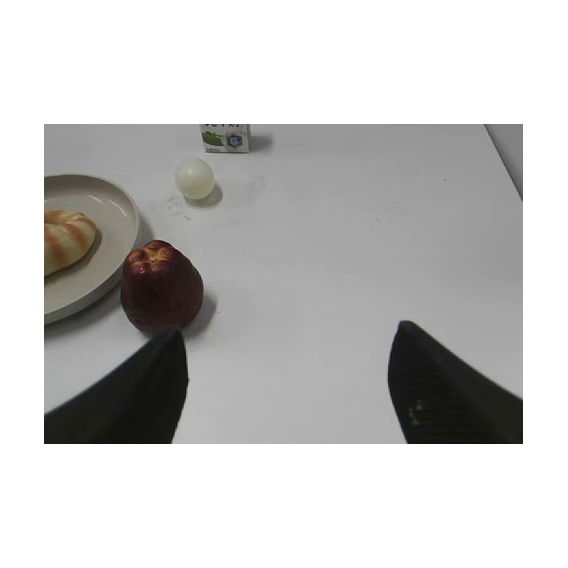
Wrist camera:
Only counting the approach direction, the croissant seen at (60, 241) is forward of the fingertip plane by 0.306 m.
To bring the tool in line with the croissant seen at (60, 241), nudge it left.
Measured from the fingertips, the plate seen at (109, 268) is 0.384 m away.
